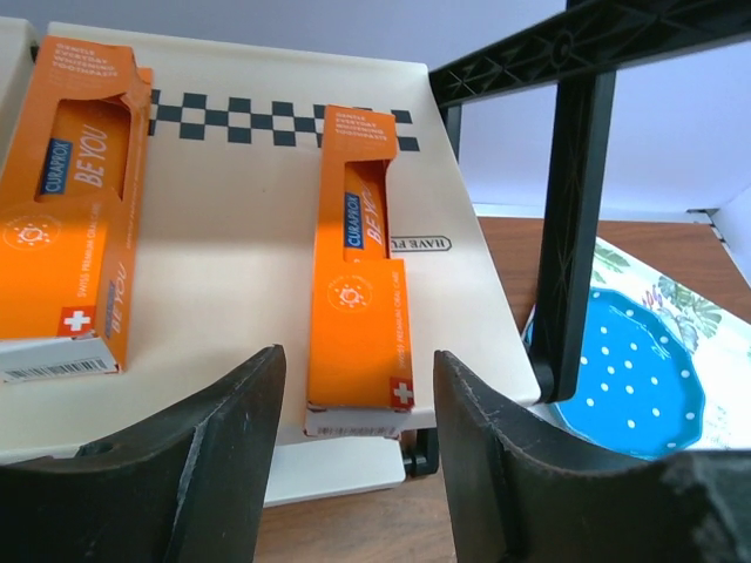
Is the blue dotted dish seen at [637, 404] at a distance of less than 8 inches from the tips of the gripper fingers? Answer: no
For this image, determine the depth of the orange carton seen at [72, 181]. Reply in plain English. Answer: It's 6.9 inches away.
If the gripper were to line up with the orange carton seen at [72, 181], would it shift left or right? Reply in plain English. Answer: Left, as far as I can tell.
